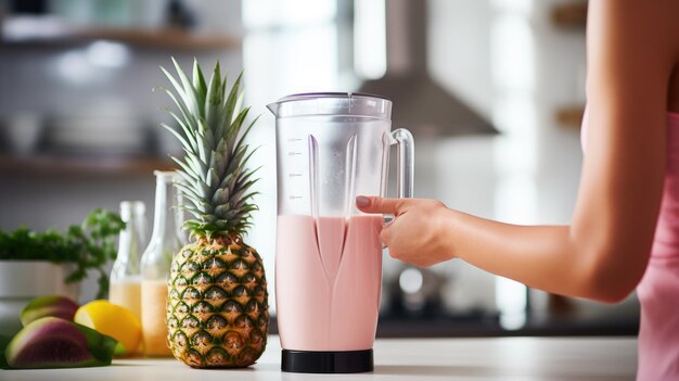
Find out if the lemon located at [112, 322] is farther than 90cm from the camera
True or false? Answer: True
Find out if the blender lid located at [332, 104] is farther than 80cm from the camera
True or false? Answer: True
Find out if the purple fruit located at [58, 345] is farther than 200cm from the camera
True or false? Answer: False
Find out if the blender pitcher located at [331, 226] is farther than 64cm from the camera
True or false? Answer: True
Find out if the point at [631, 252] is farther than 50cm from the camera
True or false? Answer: True
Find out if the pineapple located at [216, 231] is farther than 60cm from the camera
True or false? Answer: True
